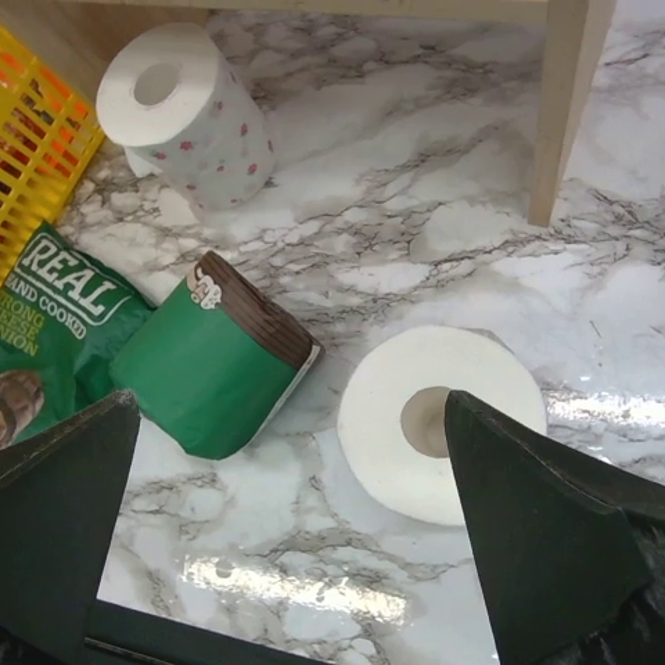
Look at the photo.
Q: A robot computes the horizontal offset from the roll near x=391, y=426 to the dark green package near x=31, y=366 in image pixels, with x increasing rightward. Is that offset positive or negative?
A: negative
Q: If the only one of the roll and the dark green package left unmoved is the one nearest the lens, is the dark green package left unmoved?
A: no
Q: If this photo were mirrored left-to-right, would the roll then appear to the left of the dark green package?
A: yes
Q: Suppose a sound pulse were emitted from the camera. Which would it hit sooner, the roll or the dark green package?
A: the roll
